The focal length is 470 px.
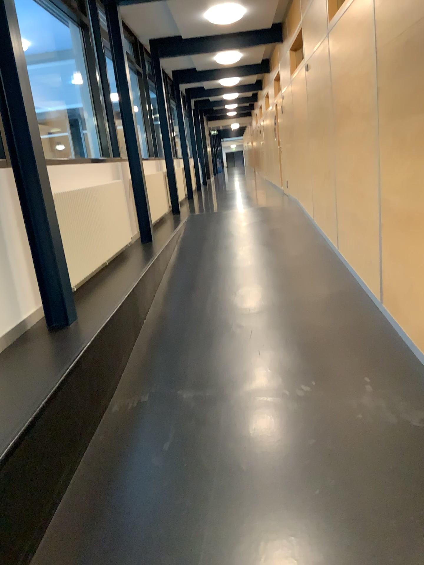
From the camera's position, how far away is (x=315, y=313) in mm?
3961

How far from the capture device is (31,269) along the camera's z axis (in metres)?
3.15

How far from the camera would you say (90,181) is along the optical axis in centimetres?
471

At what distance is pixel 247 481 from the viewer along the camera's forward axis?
214 centimetres

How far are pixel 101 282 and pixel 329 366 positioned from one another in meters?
2.12

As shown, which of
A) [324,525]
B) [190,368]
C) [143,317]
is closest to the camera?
[324,525]

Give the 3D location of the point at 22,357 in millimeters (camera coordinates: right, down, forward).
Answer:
(-1060, 456, 2635)

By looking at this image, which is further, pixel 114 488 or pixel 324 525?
pixel 114 488

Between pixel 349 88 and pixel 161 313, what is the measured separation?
8.50 feet

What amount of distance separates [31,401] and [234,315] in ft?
7.41

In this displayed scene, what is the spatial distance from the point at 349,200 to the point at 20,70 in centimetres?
303

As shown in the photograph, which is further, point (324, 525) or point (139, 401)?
point (139, 401)

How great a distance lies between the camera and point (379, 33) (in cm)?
313

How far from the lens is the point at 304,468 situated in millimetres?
2186

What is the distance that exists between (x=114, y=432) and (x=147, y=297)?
1.85 m

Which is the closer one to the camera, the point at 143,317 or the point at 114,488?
the point at 114,488

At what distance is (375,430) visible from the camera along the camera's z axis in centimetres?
241

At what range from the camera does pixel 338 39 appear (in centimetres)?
422

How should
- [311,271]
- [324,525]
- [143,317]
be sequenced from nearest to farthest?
1. [324,525]
2. [143,317]
3. [311,271]

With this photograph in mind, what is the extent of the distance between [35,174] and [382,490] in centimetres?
255

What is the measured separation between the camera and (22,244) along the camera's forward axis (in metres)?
3.11

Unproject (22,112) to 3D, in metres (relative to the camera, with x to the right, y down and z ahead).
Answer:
(-1.15, -1.00, 2.86)

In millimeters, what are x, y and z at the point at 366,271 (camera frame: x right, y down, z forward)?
(1400, -43, 4223)
